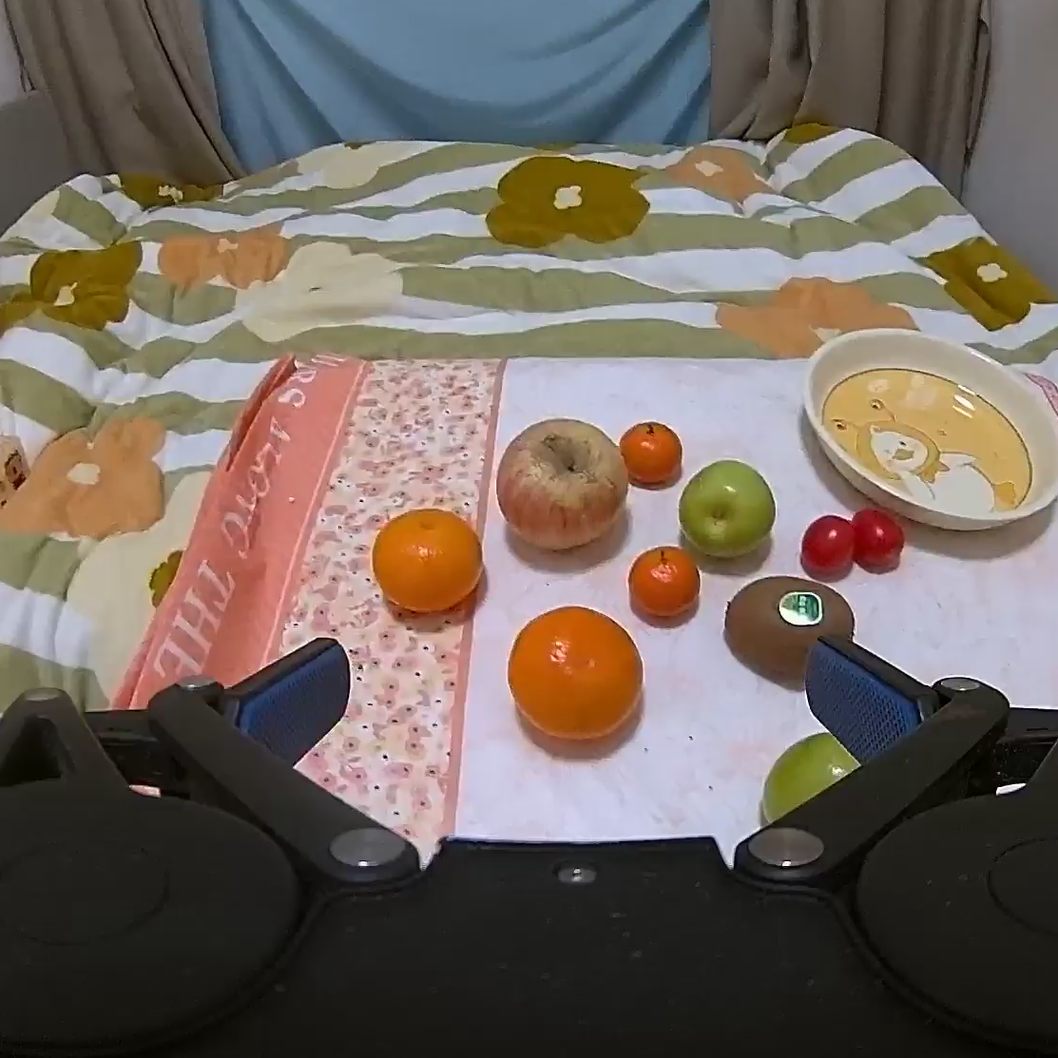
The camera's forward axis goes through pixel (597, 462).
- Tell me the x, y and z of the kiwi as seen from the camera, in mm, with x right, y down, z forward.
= (96, 65, 330)
